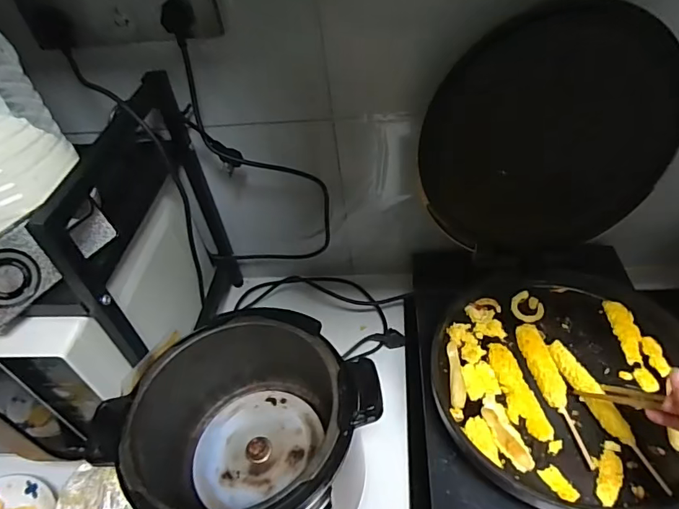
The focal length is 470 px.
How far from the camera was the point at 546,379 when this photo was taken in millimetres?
573

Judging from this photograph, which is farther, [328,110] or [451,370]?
[328,110]

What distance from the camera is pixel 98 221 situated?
0.555 m

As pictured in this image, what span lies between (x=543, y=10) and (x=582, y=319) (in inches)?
15.84

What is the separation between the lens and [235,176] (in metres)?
0.770

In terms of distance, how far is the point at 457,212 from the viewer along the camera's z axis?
2.166ft

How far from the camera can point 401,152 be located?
748mm

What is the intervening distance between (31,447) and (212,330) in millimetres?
277

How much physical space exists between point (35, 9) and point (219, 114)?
0.245m

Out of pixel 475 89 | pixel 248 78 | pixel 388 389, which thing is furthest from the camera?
pixel 388 389

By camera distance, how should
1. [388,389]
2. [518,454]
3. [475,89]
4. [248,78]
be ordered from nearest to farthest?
[518,454]
[475,89]
[248,78]
[388,389]

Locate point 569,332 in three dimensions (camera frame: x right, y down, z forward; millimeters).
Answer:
(319, 109, 632)

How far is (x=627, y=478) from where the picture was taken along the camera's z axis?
1.629 ft

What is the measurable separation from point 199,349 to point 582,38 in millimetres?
634

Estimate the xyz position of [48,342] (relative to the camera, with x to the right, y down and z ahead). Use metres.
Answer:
(-0.310, 0.095, 0.509)

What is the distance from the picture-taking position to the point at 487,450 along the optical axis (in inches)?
20.79

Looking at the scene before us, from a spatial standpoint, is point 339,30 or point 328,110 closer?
point 339,30

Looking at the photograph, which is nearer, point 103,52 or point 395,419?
point 103,52

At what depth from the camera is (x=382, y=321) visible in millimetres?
841

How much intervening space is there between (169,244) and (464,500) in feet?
1.755

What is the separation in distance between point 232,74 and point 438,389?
49.6 cm

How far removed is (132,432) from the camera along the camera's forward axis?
51.8 cm

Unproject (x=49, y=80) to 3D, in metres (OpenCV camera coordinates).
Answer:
(-0.389, -0.234, 0.648)
